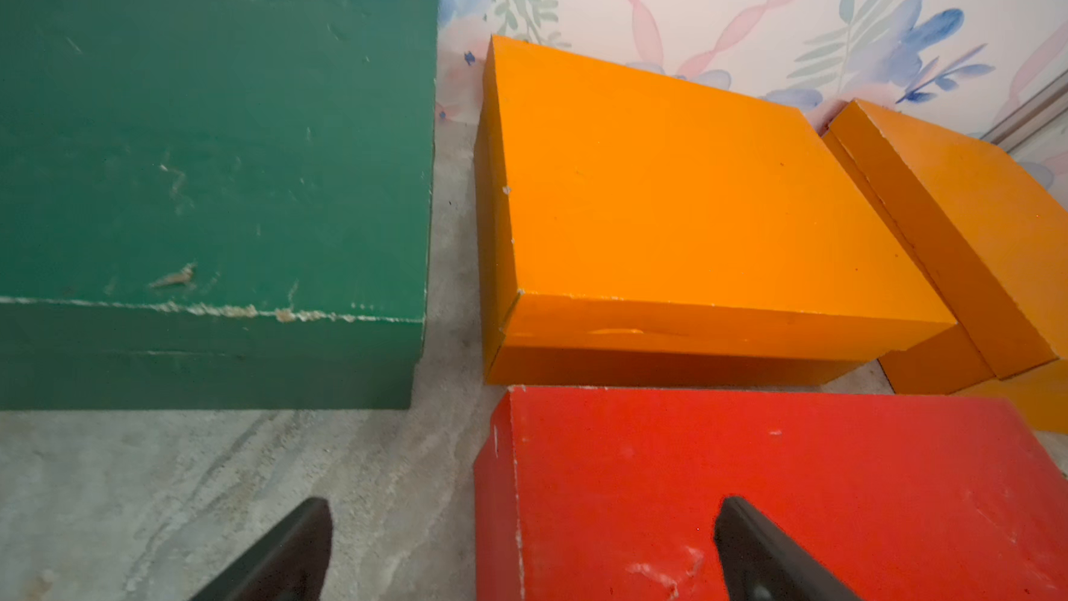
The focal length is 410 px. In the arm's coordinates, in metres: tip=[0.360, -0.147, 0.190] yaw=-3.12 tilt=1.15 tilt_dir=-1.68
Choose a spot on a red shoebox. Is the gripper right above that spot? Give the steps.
Red shoebox: pixel (918, 491)
Spot straight below the gripper: (447, 576)
Offset right in the image ≈ 0.219 m
Offset up in the image ≈ 0.027 m
Image right, in the arm's axes = (cos(yaw), sin(yaw)) = (cos(-3.12), sin(-3.12)) = (-1.000, -0.022)
Image up, in the arm's axes = (-sin(yaw), cos(yaw)) = (0.022, -1.000)
Move = offset right × image right + offset up × image up = 0.219 × (-1.000, -0.022) + 0.027 × (0.022, -1.000) = (-0.218, -0.032) m
New position = tip + move = (0.360, -0.147) + (-0.218, -0.032) = (0.142, -0.179) m
Length of the move = √((-0.218)² + (-0.032)²) = 0.220 m
Lined up (within 0.02 m)? 0.220 ≥ 0.02, so no
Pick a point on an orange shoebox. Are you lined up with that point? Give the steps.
Orange shoebox: pixel (689, 252)
Spot straight below the gripper: (447, 576)
Offset right in the image ≈ 0.121 m
Offset up in the image ≈ 0.152 m
Image right, in the arm's axes = (cos(yaw), sin(yaw)) = (cos(-3.12), sin(-3.12)) = (-1.000, -0.022)
Image up, in the arm's axes = (-sin(yaw), cos(yaw)) = (0.022, -1.000)
Move = offset right × image right + offset up × image up = 0.121 × (-1.000, -0.022) + 0.152 × (0.022, -1.000) = (-0.118, -0.155) m
New position = tip + move = (0.360, -0.147) + (-0.118, -0.155) = (0.242, -0.302) m
Length of the move = √((-0.118)² + (-0.155)²) = 0.195 m
Lined up (within 0.02 m)? 0.195 ≥ 0.02, so no
